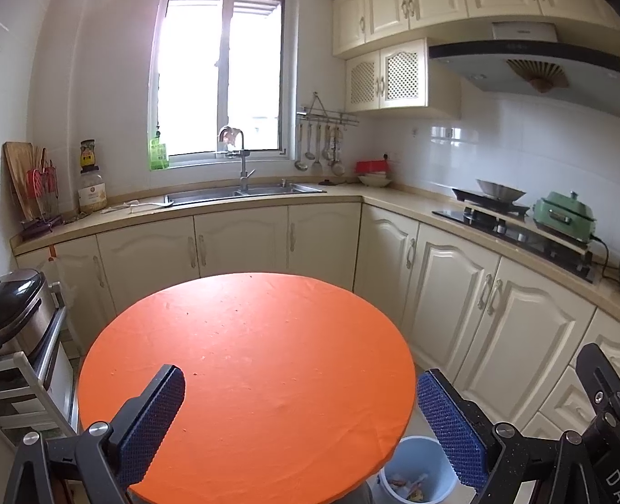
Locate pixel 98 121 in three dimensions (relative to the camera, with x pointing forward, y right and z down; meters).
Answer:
(1.236, -1.239, -0.831)

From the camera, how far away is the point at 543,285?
0.728 m

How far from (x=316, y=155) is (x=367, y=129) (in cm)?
51.3

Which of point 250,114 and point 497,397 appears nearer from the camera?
point 497,397

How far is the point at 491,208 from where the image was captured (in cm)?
107.5

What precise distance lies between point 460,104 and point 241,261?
63.72 inches

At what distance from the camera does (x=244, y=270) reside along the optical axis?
142.7cm

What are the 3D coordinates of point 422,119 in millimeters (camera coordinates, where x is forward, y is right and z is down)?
(1791, 805, -967)

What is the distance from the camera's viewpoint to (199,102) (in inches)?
62.33

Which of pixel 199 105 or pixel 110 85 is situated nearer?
pixel 110 85

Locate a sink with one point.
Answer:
(244,194)

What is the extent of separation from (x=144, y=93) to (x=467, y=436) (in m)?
1.932

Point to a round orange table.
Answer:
(253, 371)

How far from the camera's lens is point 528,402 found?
2.352ft

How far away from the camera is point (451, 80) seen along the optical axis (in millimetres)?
1357

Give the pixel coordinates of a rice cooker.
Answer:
(3, 307)

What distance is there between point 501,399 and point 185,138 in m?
2.179

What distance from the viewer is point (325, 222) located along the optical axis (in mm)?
1527

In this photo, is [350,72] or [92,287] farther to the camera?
[350,72]

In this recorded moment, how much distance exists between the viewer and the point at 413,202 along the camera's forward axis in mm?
1543
